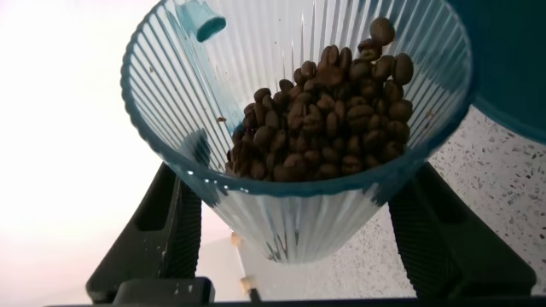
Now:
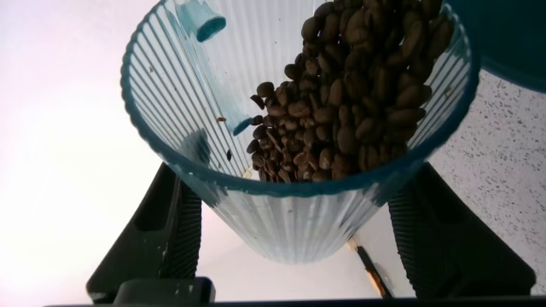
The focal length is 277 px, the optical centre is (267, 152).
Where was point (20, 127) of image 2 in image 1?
out of view
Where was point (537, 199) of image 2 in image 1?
hidden
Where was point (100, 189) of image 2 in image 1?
out of view
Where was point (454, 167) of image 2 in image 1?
[379, 217]
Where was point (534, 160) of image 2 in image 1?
hidden
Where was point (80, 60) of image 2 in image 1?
out of view
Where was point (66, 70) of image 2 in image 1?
out of view
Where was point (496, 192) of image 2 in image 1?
hidden
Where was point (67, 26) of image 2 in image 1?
out of view
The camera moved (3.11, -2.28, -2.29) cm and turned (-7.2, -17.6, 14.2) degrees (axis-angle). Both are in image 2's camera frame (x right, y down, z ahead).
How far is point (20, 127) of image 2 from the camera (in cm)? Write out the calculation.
In image 1: out of view, so can't triangulate
Estimated depth ≈ 46.2 cm
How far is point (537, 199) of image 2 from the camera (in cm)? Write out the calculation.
In image 1: hidden, so can't triangulate
Estimated depth ≈ 20.9 cm
